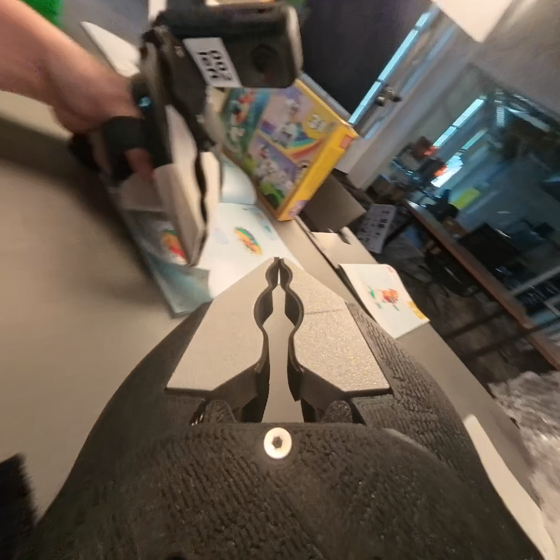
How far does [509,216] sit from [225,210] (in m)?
6.195

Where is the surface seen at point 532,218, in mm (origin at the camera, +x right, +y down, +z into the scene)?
(4597, -1123, 4279)

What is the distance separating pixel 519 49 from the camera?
10.921 feet

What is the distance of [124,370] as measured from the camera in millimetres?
129

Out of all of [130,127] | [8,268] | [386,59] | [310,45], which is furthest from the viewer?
[386,59]

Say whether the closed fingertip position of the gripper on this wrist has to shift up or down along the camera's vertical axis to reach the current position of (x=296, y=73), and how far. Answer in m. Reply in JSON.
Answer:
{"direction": "up", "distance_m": 0.141}

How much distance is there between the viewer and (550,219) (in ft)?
13.599

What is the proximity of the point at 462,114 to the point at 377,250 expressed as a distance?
460.1 cm

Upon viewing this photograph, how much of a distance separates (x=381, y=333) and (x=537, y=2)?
5557mm

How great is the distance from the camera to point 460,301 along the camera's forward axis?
10.694 feet

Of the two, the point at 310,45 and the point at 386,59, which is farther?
the point at 386,59

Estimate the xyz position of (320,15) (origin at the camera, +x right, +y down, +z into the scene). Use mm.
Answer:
(222, -1444, 1280)

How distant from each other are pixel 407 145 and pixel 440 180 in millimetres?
1023

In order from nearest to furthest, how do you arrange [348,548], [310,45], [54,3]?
[348,548] < [54,3] < [310,45]

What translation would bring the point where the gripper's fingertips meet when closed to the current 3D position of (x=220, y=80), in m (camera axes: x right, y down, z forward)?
(-0.049, -0.152, 0.041)

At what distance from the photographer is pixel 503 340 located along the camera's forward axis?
171.7 cm

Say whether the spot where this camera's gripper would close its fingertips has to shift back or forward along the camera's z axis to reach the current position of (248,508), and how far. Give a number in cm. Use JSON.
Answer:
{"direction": "back", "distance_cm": 11.2}

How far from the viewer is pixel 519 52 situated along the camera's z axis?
10.935 ft

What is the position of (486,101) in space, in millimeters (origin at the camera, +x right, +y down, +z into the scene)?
(3746, -3237, 4265)

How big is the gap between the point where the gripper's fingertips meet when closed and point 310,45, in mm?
1831

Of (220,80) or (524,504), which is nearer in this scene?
(220,80)

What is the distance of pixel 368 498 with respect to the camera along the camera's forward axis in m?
0.043

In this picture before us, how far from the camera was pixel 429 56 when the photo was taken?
3.753m

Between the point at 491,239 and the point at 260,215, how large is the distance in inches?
120.68

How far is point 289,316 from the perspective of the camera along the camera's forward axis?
0.113m

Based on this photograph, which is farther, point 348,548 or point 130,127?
point 130,127

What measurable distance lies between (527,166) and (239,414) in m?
6.401
